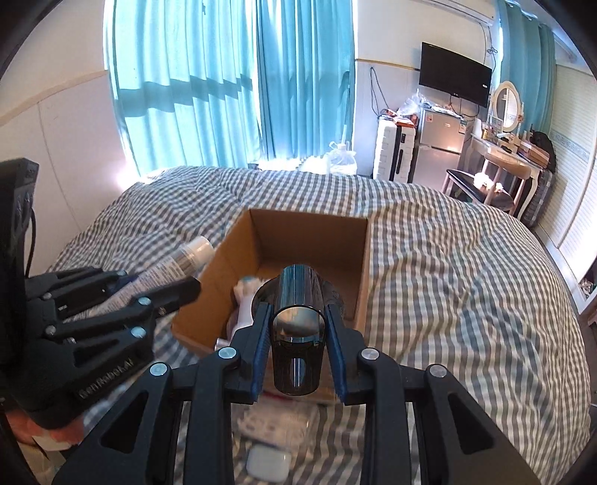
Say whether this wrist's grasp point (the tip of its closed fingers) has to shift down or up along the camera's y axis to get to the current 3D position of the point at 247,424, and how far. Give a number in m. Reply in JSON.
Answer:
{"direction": "down", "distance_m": 0.156}

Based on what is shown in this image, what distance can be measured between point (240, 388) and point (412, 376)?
0.058 m

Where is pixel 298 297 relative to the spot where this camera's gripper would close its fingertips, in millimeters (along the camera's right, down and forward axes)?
(-1, -14, -21)

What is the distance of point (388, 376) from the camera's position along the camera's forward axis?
0.200 ft

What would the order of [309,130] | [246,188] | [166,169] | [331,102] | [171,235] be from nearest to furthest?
[171,235]
[246,188]
[166,169]
[331,102]
[309,130]

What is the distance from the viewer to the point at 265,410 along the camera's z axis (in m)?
0.210

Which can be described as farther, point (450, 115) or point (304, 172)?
point (450, 115)

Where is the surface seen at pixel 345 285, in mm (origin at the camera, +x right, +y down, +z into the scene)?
(72, 55, 351)

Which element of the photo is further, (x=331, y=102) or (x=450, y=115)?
(x=331, y=102)

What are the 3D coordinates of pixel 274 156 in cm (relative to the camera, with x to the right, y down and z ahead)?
(-26.3, -101.3, 232.9)

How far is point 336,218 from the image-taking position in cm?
30.8

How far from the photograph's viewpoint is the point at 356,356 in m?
0.075

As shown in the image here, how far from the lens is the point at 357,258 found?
1.128ft

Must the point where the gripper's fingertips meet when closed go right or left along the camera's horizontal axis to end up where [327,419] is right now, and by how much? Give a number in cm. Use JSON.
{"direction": "right", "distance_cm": 3.1}

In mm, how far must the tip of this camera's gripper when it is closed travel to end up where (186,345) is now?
156

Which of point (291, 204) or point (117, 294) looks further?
point (291, 204)

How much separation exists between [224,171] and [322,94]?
1.749 meters

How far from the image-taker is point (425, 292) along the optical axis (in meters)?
0.321

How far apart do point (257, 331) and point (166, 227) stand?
0.444 metres

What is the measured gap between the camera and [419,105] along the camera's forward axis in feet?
4.590

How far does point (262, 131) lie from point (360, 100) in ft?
3.321

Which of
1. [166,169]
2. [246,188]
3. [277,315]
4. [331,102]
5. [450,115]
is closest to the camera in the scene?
[277,315]

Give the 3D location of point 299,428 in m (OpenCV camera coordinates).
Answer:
(0.001, 0.194, 0.196)

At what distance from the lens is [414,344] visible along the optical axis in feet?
0.863

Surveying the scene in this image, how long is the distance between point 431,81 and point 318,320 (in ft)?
7.330

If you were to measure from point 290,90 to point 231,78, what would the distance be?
0.683m

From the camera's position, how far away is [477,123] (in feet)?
4.473
